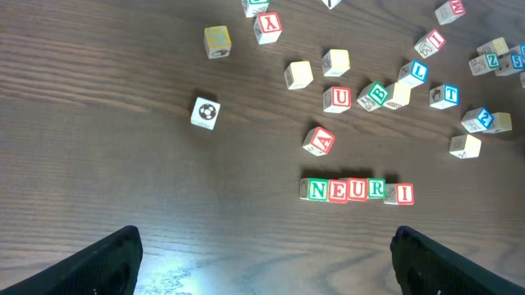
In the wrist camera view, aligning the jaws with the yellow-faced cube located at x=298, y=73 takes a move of 2 in right and 0 in up.
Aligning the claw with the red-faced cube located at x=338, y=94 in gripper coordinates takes 4 in right and 1 in down.
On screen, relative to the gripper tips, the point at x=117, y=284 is lower.
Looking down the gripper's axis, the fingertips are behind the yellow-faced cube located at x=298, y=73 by 12 in.
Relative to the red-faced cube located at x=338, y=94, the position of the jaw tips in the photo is lower.
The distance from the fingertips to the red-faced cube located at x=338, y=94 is 13 in.
